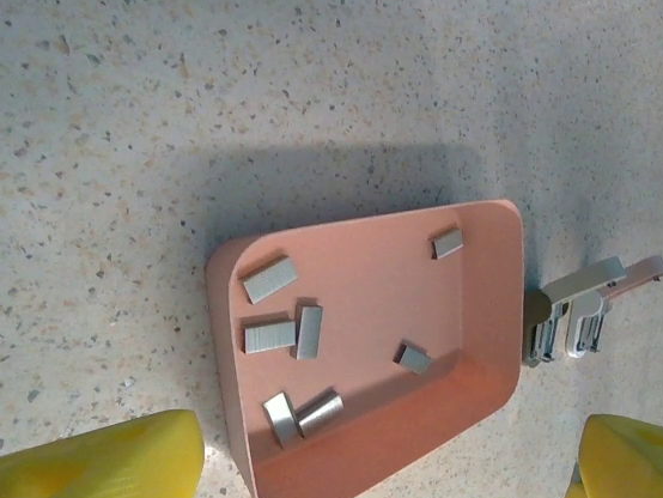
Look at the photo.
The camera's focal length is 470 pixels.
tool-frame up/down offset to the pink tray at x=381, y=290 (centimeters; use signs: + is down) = 6.1
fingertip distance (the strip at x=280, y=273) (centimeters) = 14.1
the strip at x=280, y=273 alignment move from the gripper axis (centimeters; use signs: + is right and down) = [-5.2, 3.1]
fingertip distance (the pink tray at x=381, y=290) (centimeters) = 17.5
